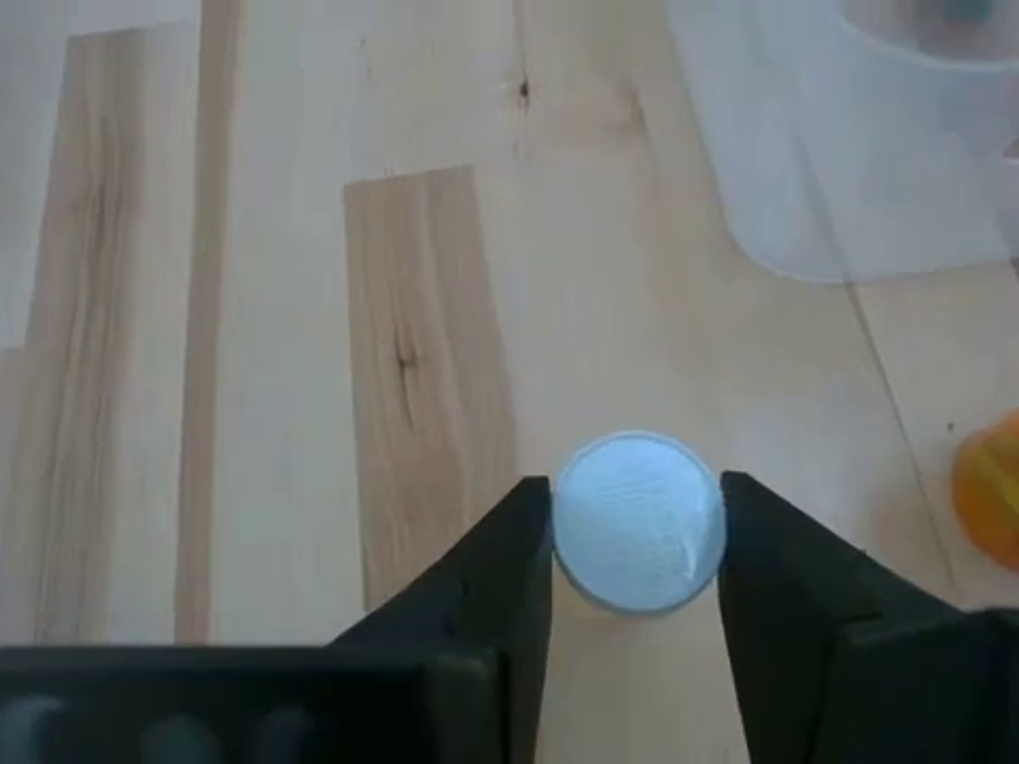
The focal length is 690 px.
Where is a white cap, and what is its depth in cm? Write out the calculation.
Location: (640, 521)
Edge pixels: (638, 431), (638, 612)
Size in pixels = 612 - 431 = 181 px
Actual size ≈ 2.5 cm
Distance from the camera = focal length × actual size / size in pixels = 690 × 2.5 / 181 = 9.5 cm
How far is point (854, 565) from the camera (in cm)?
7.3
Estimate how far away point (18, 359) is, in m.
0.18
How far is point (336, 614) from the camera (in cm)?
15.4
